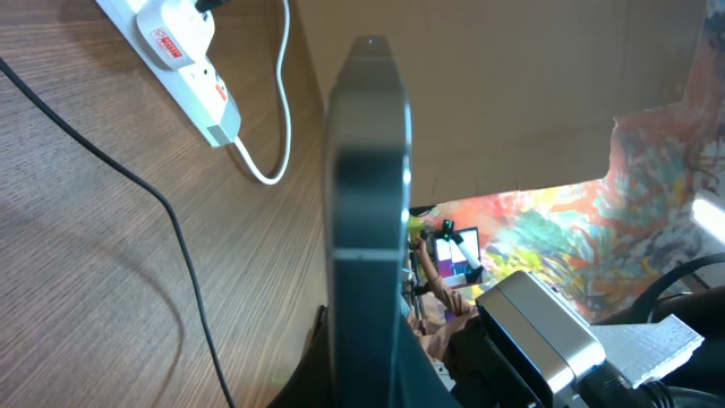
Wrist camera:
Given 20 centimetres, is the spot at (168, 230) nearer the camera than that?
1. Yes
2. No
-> 2
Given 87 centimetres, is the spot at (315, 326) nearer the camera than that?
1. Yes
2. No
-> 1
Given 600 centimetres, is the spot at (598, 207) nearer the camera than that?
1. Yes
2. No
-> 1
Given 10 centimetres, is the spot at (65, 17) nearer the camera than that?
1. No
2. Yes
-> 1
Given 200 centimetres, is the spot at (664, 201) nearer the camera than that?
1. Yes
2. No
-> 2
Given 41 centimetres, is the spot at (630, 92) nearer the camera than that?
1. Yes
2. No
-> 2
